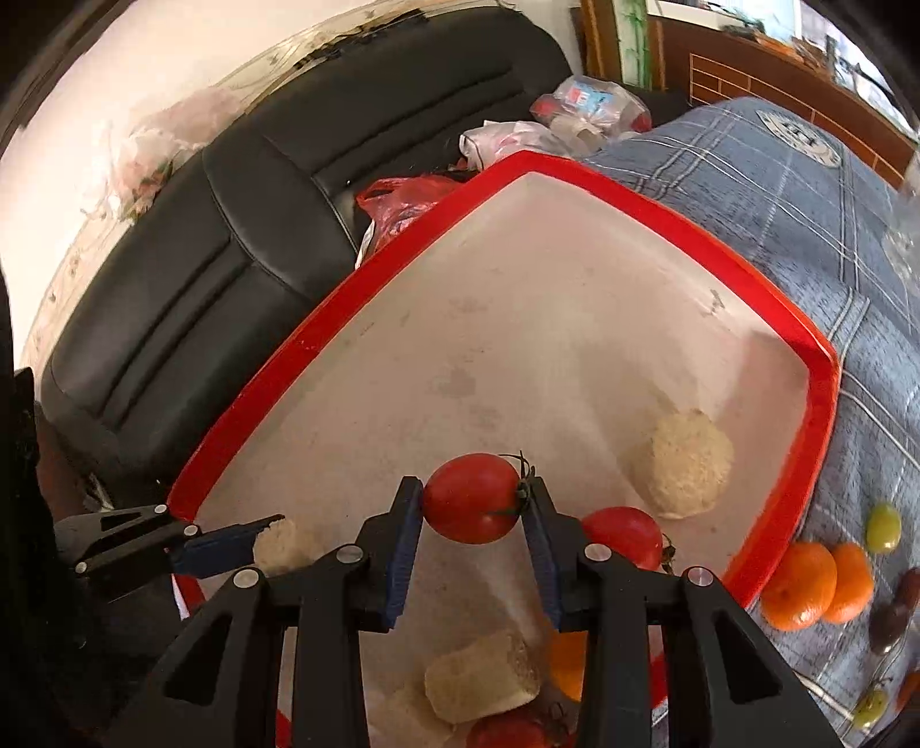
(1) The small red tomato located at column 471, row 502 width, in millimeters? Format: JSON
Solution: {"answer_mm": 31}
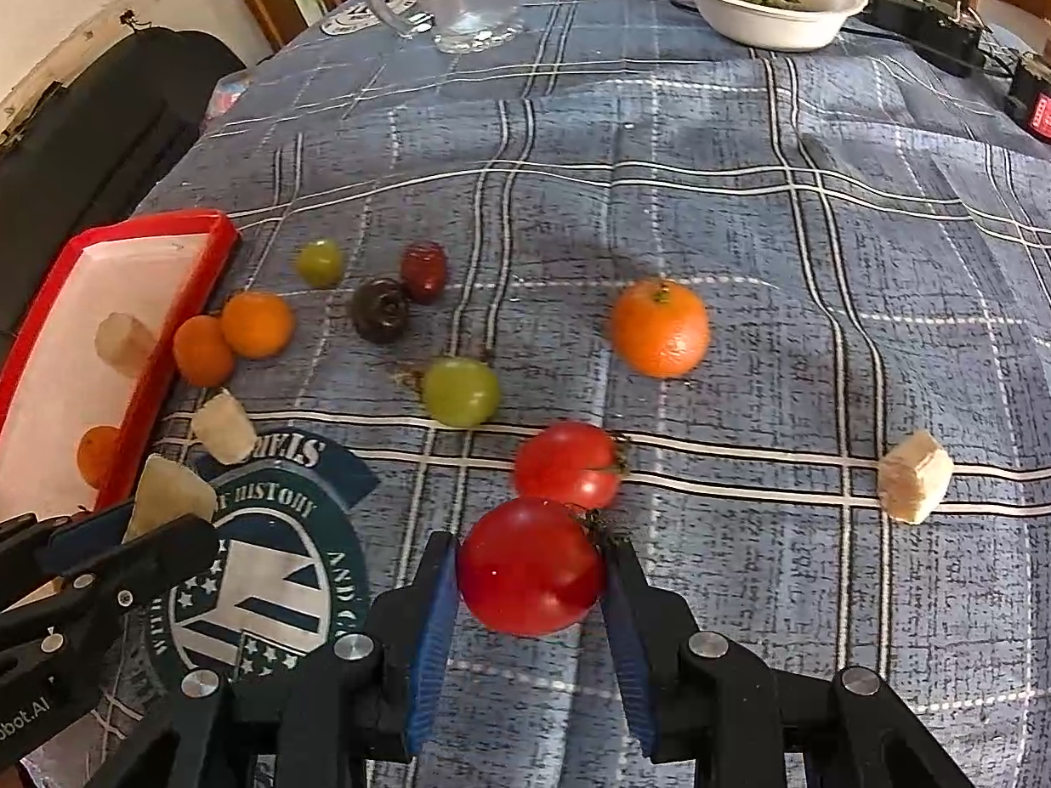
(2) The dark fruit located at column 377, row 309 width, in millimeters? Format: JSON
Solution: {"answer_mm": 24}
